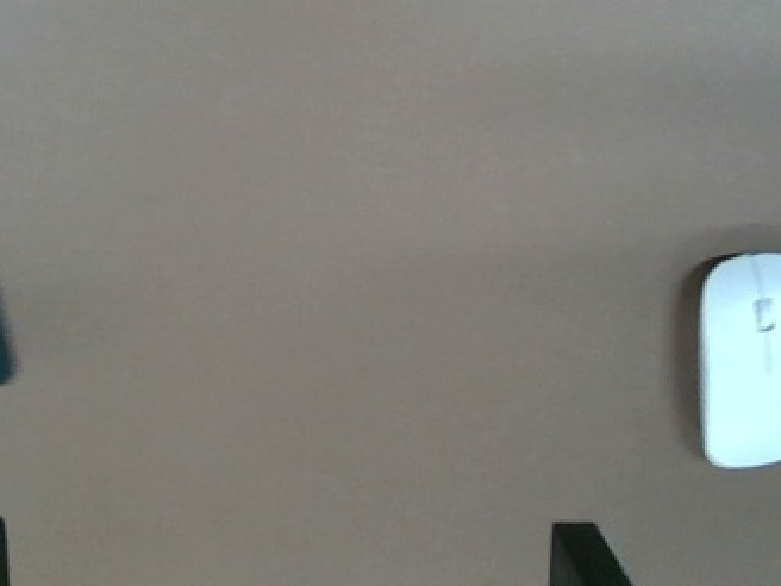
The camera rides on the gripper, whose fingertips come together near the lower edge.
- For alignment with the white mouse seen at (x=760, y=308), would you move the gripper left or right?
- right
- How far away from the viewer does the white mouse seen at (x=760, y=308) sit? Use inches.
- 17.3 in
